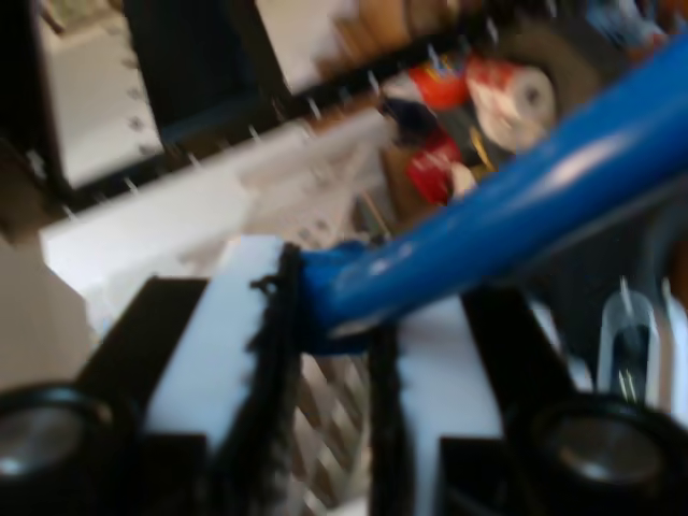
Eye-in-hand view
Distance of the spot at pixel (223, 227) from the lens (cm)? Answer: approx. 367.1 cm
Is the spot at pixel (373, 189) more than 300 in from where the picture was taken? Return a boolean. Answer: false
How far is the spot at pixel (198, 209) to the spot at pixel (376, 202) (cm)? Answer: approx. 101.3 cm
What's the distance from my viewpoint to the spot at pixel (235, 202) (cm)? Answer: approx. 362.6 cm
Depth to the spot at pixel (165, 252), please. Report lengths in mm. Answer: approx. 3660 mm
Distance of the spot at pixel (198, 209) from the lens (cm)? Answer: approx. 357.7 cm
